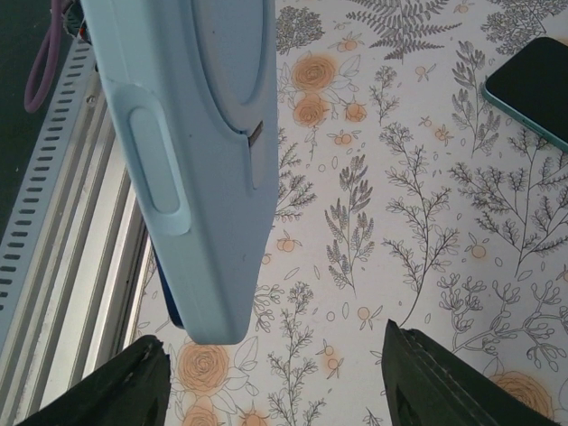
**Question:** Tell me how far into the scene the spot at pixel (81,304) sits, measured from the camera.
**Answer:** 31.0 cm

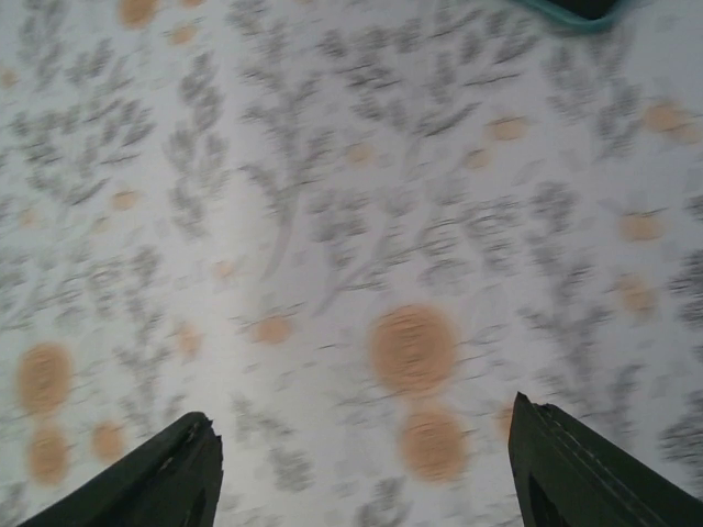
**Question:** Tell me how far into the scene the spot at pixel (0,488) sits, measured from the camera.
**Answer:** 25.5 cm

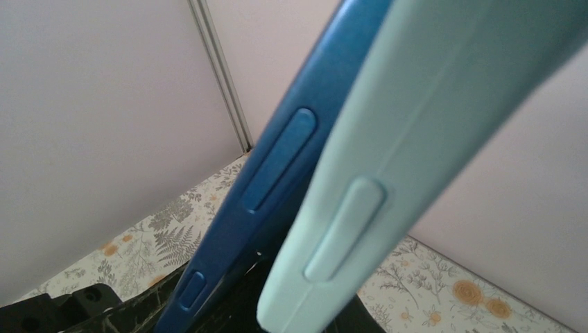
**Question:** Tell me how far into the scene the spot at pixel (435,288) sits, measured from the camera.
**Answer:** 45.6 cm

